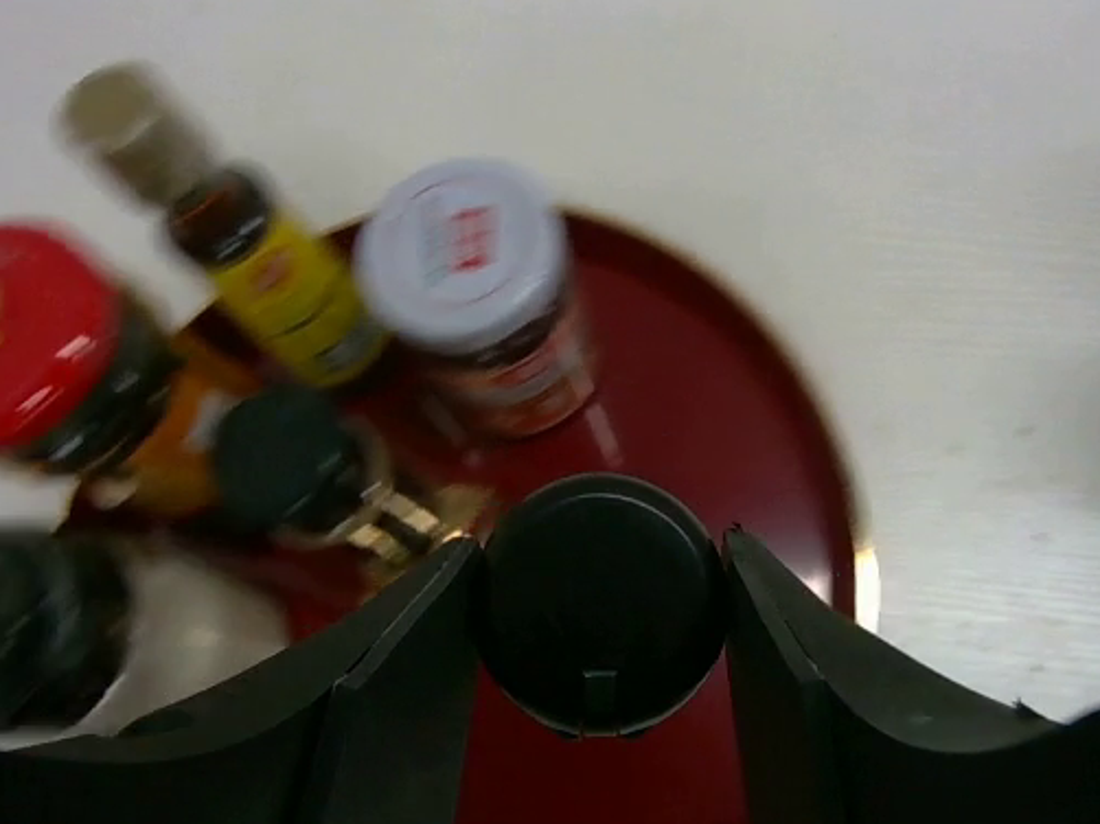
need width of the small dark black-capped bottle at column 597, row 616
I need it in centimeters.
4.0 cm.
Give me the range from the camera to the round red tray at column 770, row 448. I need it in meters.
0.329 m.
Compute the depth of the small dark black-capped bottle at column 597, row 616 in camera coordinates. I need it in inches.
5.3 in.
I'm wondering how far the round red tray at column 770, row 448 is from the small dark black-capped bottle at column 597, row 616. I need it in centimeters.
20.5 cm.
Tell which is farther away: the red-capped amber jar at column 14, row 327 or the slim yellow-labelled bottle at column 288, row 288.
The slim yellow-labelled bottle.
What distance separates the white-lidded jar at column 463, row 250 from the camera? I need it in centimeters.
25.9 cm.
